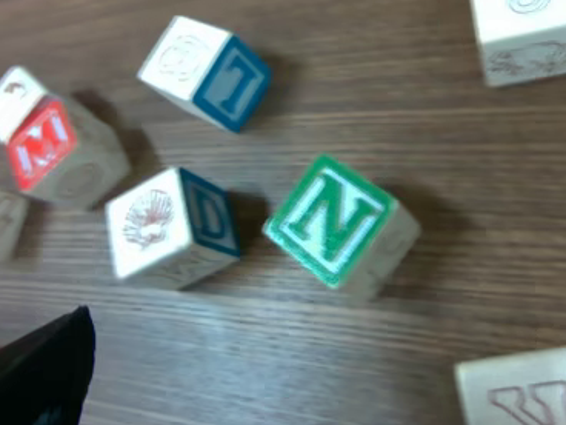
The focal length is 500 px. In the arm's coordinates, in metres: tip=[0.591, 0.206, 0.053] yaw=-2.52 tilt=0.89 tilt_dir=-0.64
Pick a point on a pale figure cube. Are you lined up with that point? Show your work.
Pale figure cube: pixel (534, 16)
Spot straight below the gripper: (404, 350)
Error right in the picture ≈ 0.048 m
Error up in the picture ≈ 0.085 m
Picture right, in the arm's axes = (cos(yaw), sin(yaw)) = (cos(-2.52), sin(-2.52)) = (-0.813, -0.582)
Picture up, in the arm's axes = (-sin(yaw), cos(yaw)) = (0.582, -0.813)
Move = error right × picture right + error up × picture up = 0.048 × (-0.813, -0.582) + 0.085 × (0.582, -0.813) = (0.010, -0.097) m
Goal = tip + move = (0.591, 0.206) + (0.010, -0.097) = (0.601, 0.109) m
Length of the move = √(0.010² + (-0.097)²) = 0.098 m
Lined up (within 0.02 m)? 0.098 ≥ 0.02, so no
